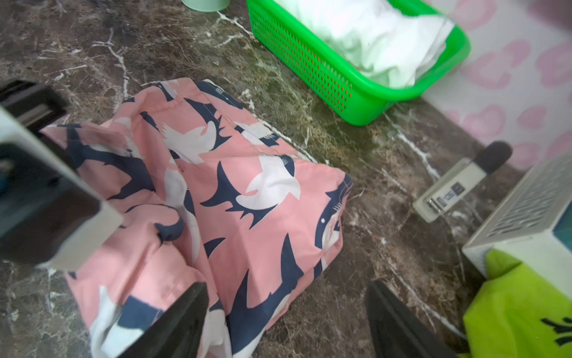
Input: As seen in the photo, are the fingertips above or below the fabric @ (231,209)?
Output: Below.
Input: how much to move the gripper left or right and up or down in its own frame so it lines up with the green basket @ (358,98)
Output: 10.1 centimeters to the right / 5.7 centimeters up.
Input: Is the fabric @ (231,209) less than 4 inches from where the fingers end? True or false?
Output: False.
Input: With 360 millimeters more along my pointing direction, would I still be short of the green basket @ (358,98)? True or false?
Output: False.
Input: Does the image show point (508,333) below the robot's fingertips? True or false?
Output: True.
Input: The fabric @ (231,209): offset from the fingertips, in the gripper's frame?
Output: 6.6 centimeters to the left / 5.1 centimeters down / 13.9 centimeters forward.
